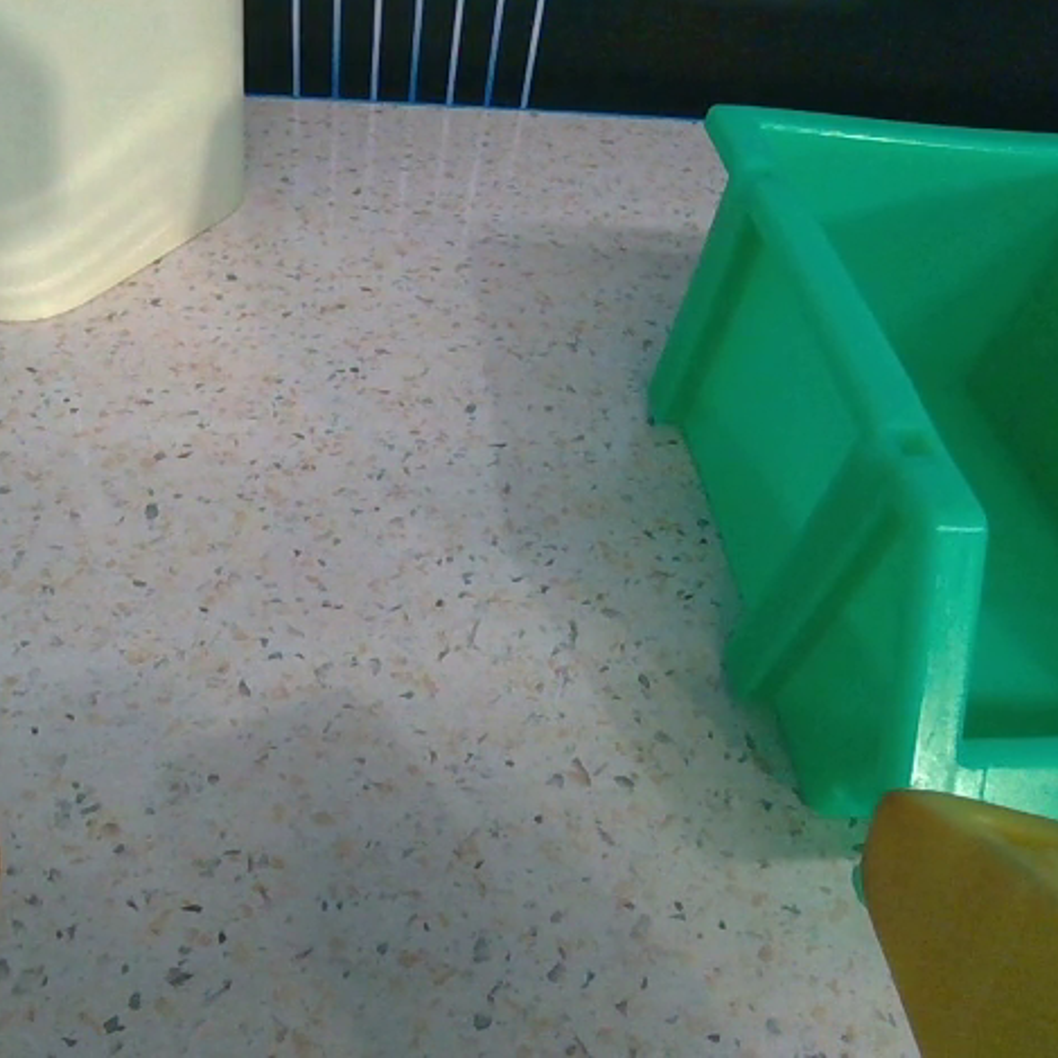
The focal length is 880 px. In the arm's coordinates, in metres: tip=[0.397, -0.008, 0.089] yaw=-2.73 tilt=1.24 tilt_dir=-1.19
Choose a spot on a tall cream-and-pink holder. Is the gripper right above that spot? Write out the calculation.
Tall cream-and-pink holder: at (7, 134)
Spot straight below the gripper: (378, 1030)
Error right in the image ≈ -0.113 m
Error up in the image ≈ 0.196 m
Image right, in the arm's axes = (cos(yaw), sin(yaw)) = (cos(-2.73), sin(-2.73)) = (-0.916, -0.400)
Image up, in the arm's axes = (-sin(yaw), cos(yaw)) = (0.400, -0.916)
Move = error right * image right + error up * image up = -0.113 * (-0.916, -0.400) + 0.196 * (0.400, -0.916) = (0.182, -0.134) m
Target = tip + move = (0.397, -0.008) + (0.182, -0.134) = (0.579, -0.142) m
Length of the move = sqrt(0.182^2 + (-0.134)^2) = 0.226 m
Lined up (within 0.02 m)? 0.226 >= 0.02, so no
